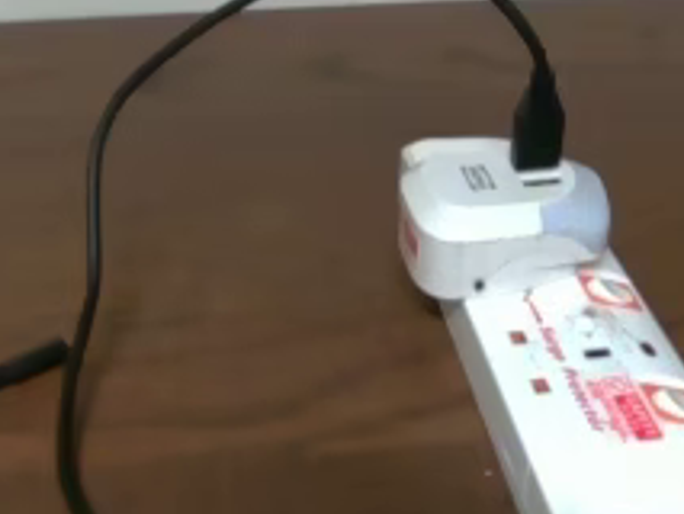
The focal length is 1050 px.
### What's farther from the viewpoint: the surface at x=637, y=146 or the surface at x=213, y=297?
surface at x=637, y=146

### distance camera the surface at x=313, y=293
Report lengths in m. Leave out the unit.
0.391

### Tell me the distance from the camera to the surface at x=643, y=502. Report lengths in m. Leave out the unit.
0.281

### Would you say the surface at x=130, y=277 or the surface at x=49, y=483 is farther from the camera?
surface at x=130, y=277

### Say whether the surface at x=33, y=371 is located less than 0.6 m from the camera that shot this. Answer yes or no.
yes

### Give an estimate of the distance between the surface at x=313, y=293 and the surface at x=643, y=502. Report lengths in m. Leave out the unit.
0.150

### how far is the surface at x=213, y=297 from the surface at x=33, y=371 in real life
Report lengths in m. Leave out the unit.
0.070

